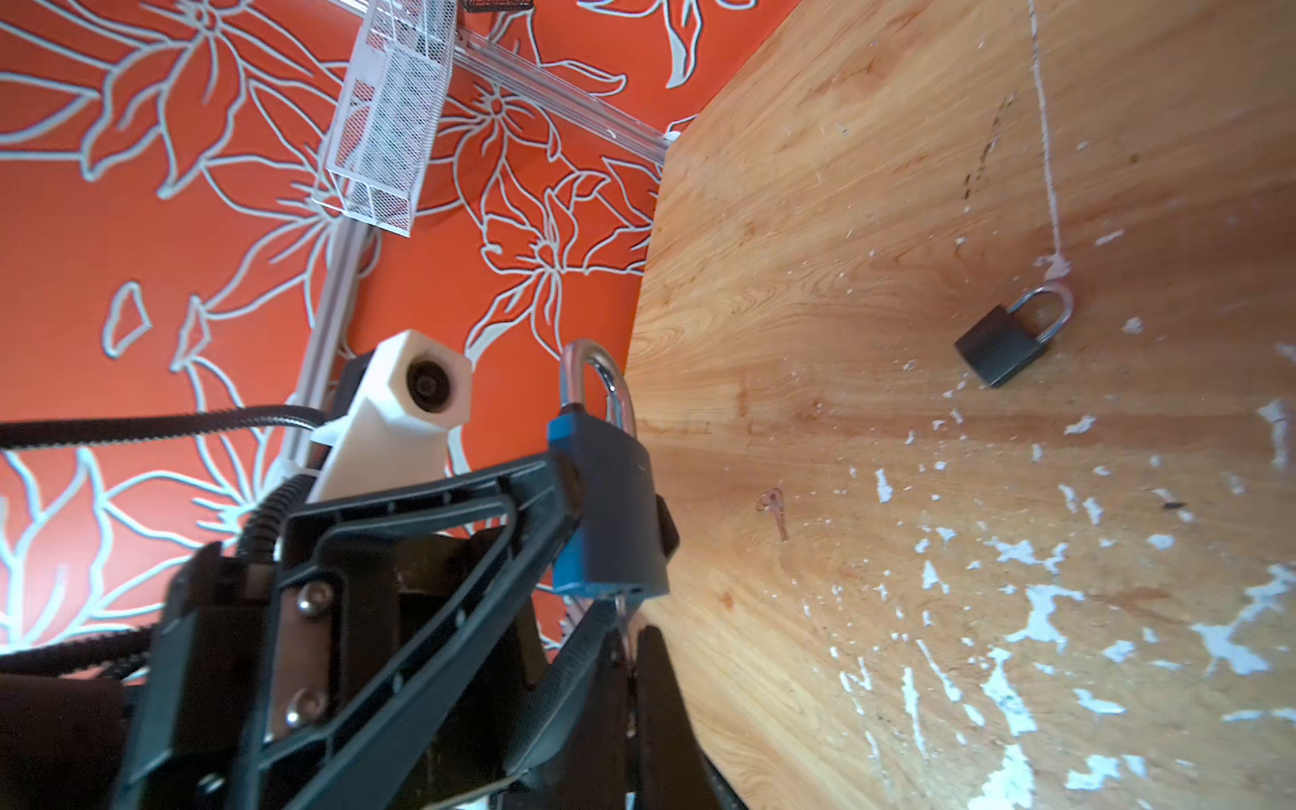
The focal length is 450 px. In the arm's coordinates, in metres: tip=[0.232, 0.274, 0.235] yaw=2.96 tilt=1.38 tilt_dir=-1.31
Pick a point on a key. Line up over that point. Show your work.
Key: pixel (622, 605)
Where the gripper would land: (629, 650)
Gap right in the image: about 0.000 m
Gap up in the image: about 0.008 m
Image right, in the arm's axes = (cos(yaw), sin(yaw)) = (cos(2.96), sin(2.96)) = (-0.984, 0.181)
Image up, in the arm's axes = (-sin(yaw), cos(yaw)) = (-0.181, -0.984)
Move = gap right * image right + gap up * image up = 0.000 * (-0.984, 0.181) + 0.008 * (-0.181, -0.984) = (-0.001, -0.008) m
Target = tip + move = (0.232, 0.274) + (-0.001, -0.008) = (0.231, 0.266) m
Distance to move = sqrt((-0.001)^2 + (-0.008)^2) = 0.008 m
Already lined up (within 0.02 m)? 0.008 < 0.02, so yes
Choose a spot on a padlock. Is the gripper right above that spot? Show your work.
Padlock: pixel (606, 505)
Where the gripper would land: (629, 650)
Gap right in the image: about 0.012 m (as if seen from straight overhead; perspective puts the point's pixel left of the landing spot)
Gap up in the image: about 0.024 m
Image right, in the arm's axes = (cos(yaw), sin(yaw)) = (cos(2.96), sin(2.96)) = (-0.984, 0.181)
Image up, in the arm's axes = (-sin(yaw), cos(yaw)) = (-0.181, -0.984)
Move = gap right * image right + gap up * image up = 0.012 * (-0.984, 0.181) + 0.024 * (-0.181, -0.984) = (-0.016, -0.021) m
Target = tip + move = (0.232, 0.274) + (-0.016, -0.021) = (0.216, 0.253) m
Distance to move = sqrt((-0.016)^2 + (-0.021)^2) = 0.026 m
Lined up (within 0.02 m)? 0.026 >= 0.02, so no
